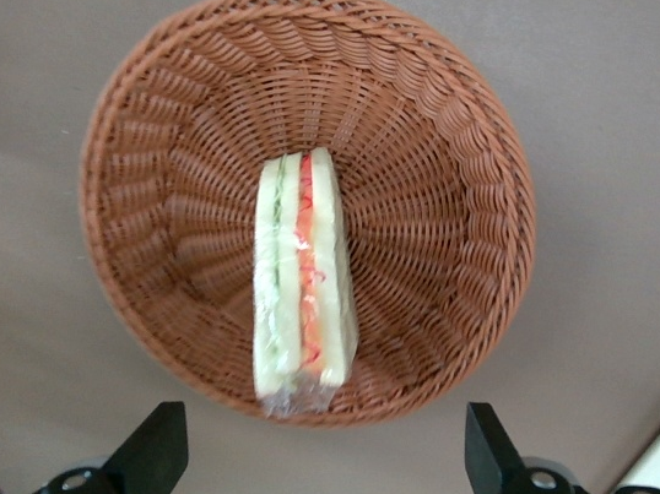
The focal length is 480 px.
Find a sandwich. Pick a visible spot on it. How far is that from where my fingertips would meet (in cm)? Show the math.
Where the fingertips would meet: pixel (329, 410), depth: about 16.3 cm
Sandwich: pixel (299, 277), depth: about 26.8 cm
Forward = object depth - fingertip depth = 26.8 - 16.3 = 10.5 cm
Right of the fingertips: about -2.5 cm
Down from the fingertips: about -4.1 cm
Total distance = sqrt(forward^2 + right^2 + down^2) = sqrt(10.5^2 + (-2.5)^2 + (-4.1)^2) = 11.5 cm
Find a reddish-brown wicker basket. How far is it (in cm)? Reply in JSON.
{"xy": [442, 239], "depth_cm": 33.9}
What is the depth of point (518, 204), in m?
0.279
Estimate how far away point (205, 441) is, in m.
0.444
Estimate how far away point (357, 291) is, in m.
0.357
